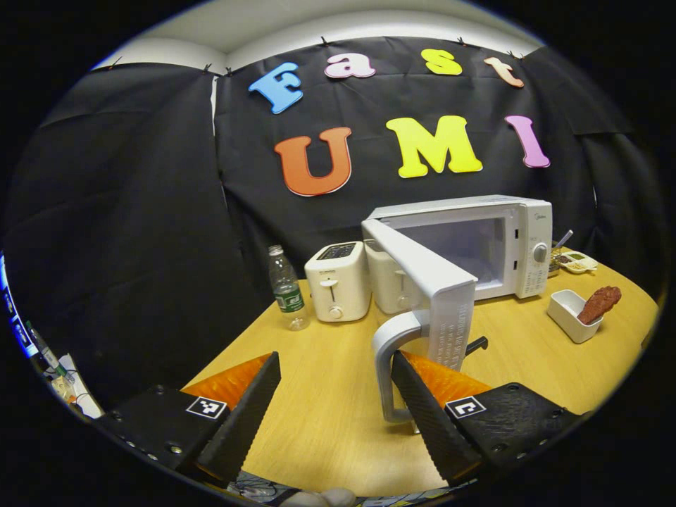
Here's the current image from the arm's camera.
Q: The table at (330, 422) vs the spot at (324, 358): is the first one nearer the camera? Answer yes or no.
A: Yes
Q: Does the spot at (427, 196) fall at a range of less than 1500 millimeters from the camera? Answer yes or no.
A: Yes
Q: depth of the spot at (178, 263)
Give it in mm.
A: Around 665 millimeters.
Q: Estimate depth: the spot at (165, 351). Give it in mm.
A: Maybe 578 millimeters.
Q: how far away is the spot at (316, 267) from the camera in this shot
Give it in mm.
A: The spot at (316, 267) sits about 459 millimeters away.
